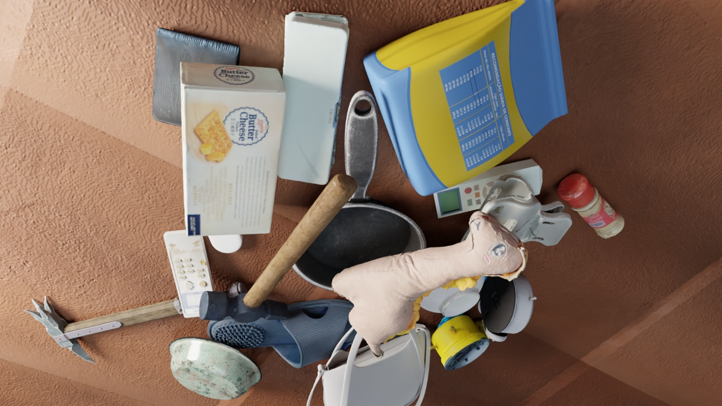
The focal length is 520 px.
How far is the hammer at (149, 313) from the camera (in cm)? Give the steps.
Opposite edges: (26, 311), (236, 295)
Physical size parallel to the image plane ≈ 32.3 cm
Size in pixels = √((236 - 26)² + (311 - 295)²) = 211 px
Depth = focal length · physical size / size in pixels = 520 · 32.3 / 211 = 79.6 cm
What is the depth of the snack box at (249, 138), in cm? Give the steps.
Opposite edges: (232, 65), (232, 234)
Physical size parallel to the image plane ≈ 19.5 cm
Size in pixels = 234 - 65 = 169 px
Depth = focal length · physical size / size in pixels = 520 · 19.5 / 169 = 60.0 cm
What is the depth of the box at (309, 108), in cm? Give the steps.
Opposite edges: (318, 12), (302, 181)
Physical size parallel to the image plane ≈ 19.5 cm
Size in pixels = √((318 - 302)² + (181 - 12)²) = 170 px
Depth = focal length · physical size / size in pixels = 520 · 19.5 / 170 = 59.6 cm
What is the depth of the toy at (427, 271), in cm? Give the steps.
Opposite edges: (348, 320), (507, 229)
Physical size parallel to the image plane ≈ 23.7 cm
Size in pixels = √((507 - 348)² + (320 - 229)²) = 183 px
Depth = focal length · physical size / size in pixels = 520 · 23.7 / 183 = 67.3 cm
